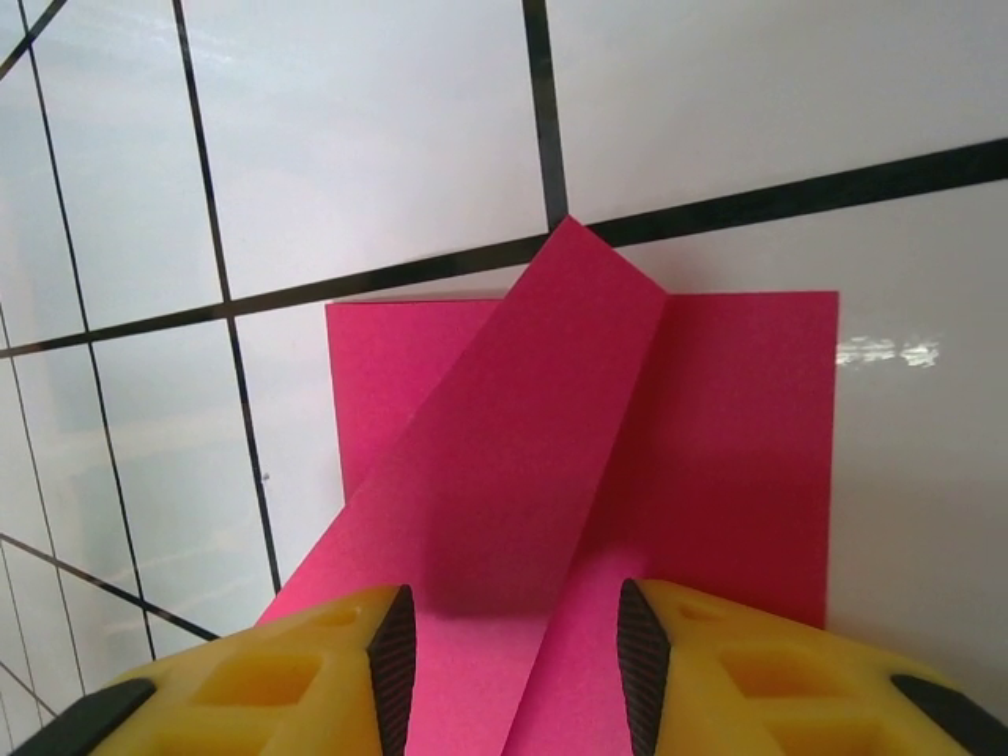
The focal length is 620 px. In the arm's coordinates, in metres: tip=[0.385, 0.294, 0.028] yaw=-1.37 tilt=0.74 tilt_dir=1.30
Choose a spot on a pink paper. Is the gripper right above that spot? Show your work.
Pink paper: pixel (470, 511)
Spot straight below the gripper: (517, 614)
Error right in the picture ≈ -0.005 m
Error up in the picture ≈ 0.017 m
Picture right, in the arm's axes = (cos(yaw), sin(yaw)) = (cos(-1.37), sin(-1.37)) = (0.199, -0.980)
Picture up, in the arm's axes = (-sin(yaw), cos(yaw)) = (0.980, 0.199)
Move = error right · picture right + error up · picture up = -0.005 · (0.199, -0.980) + 0.017 · (0.980, 0.199) = (0.016, 0.008) m
New position = tip + move = (0.385, 0.294) + (0.016, 0.008) = (0.401, 0.302) m
Distance to move = √(0.016² + 0.008²) = 0.018 m
Lined up (within 0.02 m)? 0.018 < 0.02, so yes
